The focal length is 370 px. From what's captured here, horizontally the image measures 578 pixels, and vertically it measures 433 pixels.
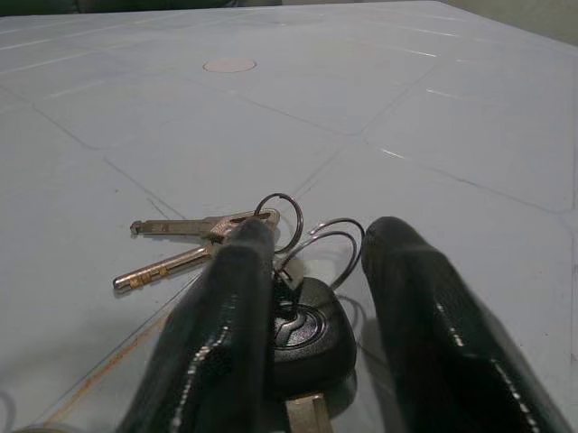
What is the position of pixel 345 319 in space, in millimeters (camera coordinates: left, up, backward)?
(-16, -30, -102)

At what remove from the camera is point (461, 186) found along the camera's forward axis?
173mm

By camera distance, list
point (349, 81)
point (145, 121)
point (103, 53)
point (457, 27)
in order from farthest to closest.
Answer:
point (457, 27), point (103, 53), point (349, 81), point (145, 121)

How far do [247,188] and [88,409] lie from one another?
10.1cm

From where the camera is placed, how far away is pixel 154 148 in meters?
0.20

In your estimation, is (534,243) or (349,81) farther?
(349,81)

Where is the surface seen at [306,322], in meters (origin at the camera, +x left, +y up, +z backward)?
(-0.005, -0.030, -0.099)

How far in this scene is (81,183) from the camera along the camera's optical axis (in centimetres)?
17.2

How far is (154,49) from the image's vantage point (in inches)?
15.05

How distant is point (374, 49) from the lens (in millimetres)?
383

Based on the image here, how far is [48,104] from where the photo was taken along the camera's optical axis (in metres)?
0.25

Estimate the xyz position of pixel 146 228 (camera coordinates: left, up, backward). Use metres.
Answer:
(0.055, -0.007, -0.144)

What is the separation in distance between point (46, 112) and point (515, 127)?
0.30 m

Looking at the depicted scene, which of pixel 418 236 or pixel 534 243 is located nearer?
pixel 418 236

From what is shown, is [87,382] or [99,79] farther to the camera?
[99,79]

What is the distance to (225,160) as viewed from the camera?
0.620ft

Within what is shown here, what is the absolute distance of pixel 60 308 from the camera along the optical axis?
0.385 feet

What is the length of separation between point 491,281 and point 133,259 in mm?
127

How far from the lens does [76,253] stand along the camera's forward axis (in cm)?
13.6

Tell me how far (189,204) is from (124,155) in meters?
0.06

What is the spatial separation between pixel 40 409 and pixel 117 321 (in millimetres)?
28

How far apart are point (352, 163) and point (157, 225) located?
0.329 ft

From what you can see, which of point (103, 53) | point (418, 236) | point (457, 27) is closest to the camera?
point (418, 236)
